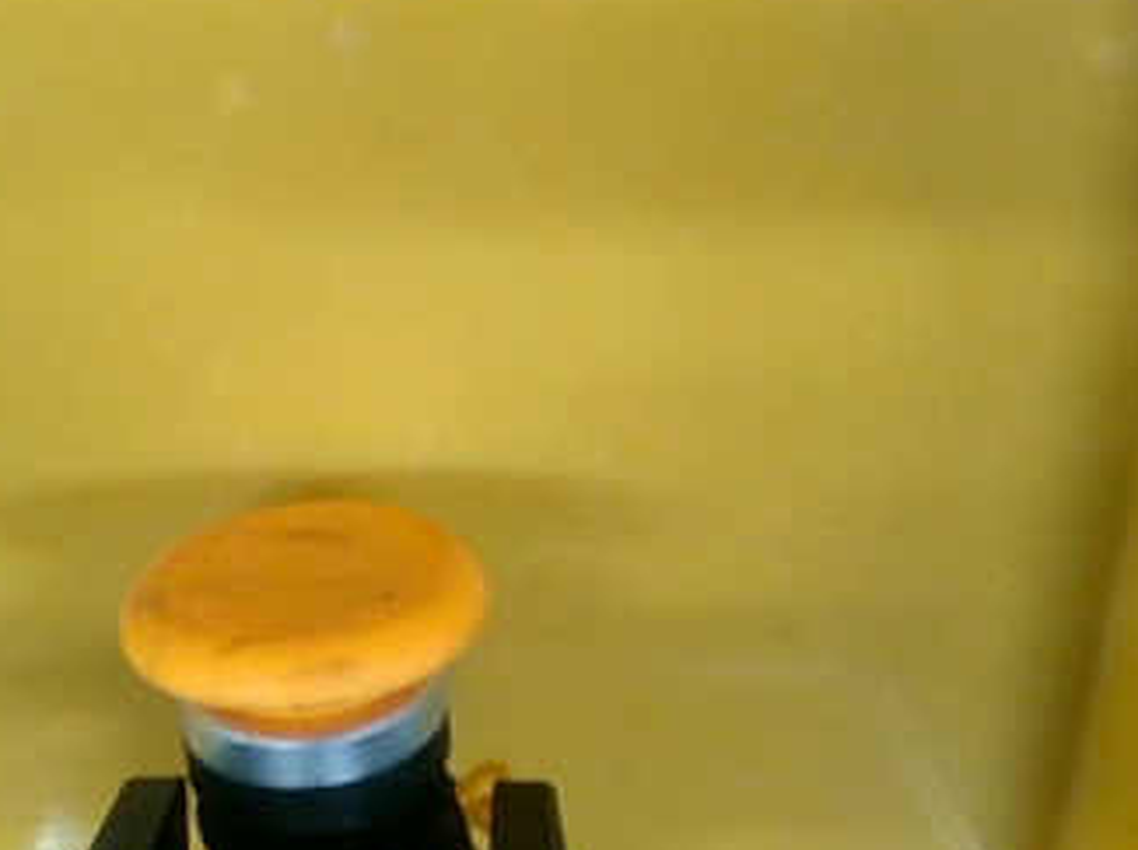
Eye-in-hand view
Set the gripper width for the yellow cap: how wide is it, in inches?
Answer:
1.5 inches.
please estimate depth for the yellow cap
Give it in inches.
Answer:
5.5 inches.
